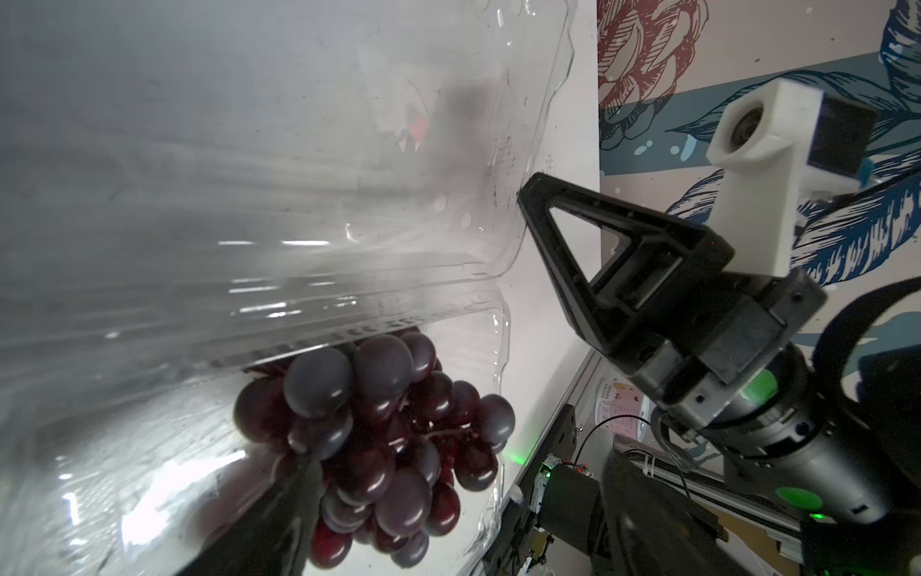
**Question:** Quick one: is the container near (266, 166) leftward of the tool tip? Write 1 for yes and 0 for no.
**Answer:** 1

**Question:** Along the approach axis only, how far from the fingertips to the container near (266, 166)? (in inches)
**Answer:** About 2.7 in.

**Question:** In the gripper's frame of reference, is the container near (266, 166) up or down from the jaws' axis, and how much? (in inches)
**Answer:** 2.7 in up.

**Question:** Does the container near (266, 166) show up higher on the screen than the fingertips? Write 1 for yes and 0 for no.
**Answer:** 1.

